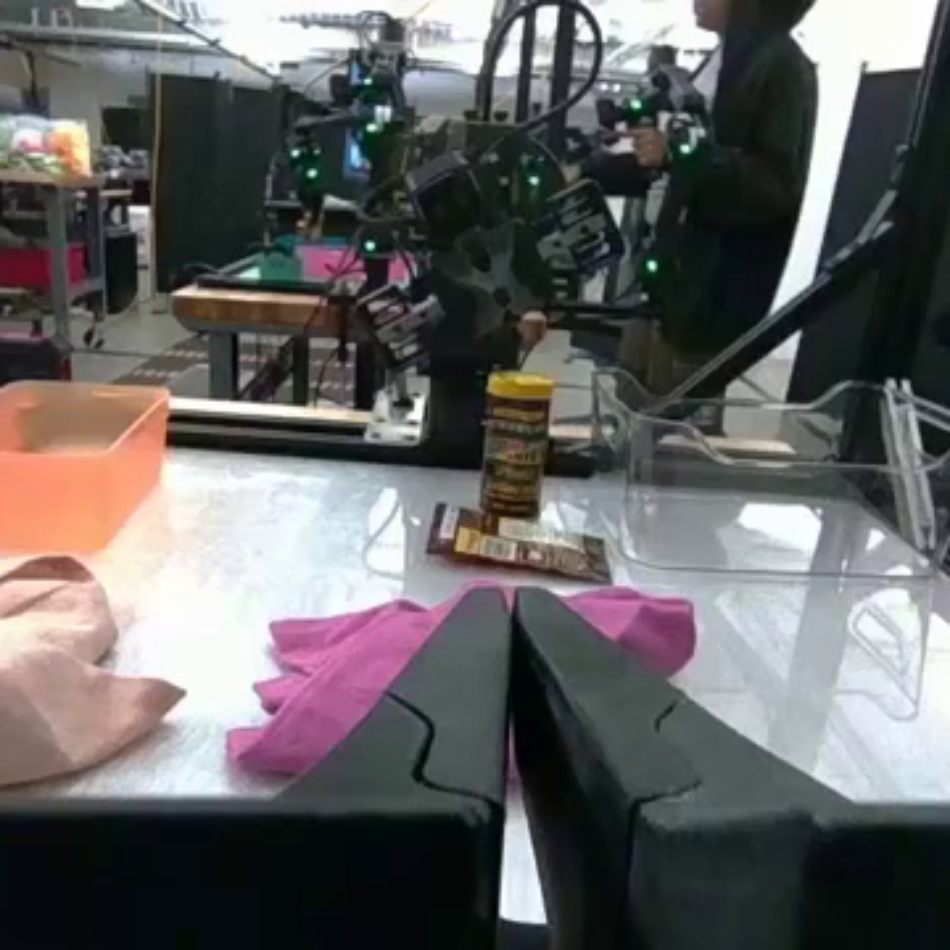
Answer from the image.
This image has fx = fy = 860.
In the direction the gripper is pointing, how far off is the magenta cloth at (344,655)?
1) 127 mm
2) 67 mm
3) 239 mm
3)

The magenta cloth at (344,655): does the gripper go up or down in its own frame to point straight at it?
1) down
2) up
1)

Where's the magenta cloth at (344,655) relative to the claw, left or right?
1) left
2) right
1)

